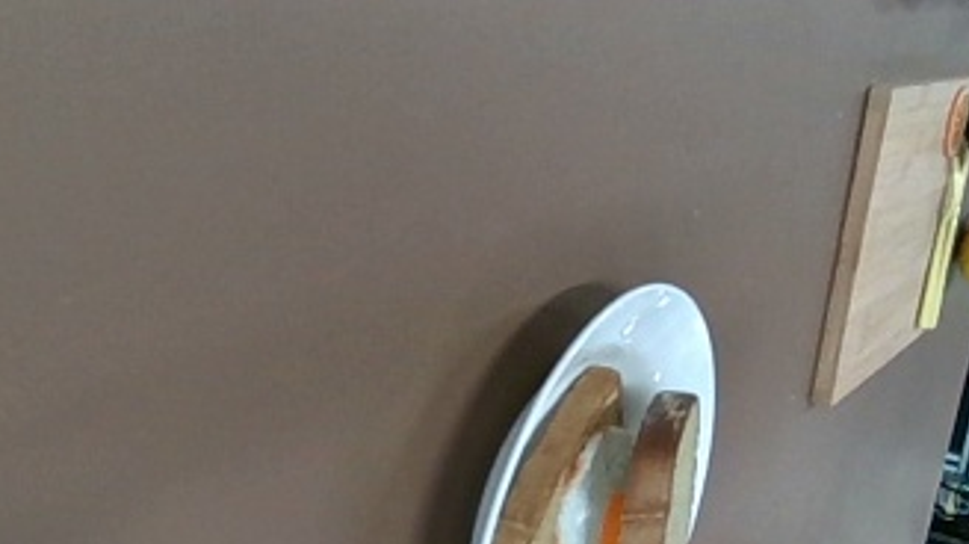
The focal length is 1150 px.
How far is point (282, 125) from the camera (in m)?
0.33
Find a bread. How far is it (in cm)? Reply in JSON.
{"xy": [660, 489], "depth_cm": 46.0}
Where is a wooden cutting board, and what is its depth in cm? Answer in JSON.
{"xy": [896, 187], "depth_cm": 87.0}
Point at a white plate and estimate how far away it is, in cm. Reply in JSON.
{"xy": [648, 335], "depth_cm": 51.9}
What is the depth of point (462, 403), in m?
0.45
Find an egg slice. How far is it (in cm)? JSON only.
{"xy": [595, 483], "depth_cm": 49.1}
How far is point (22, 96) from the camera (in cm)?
25.4
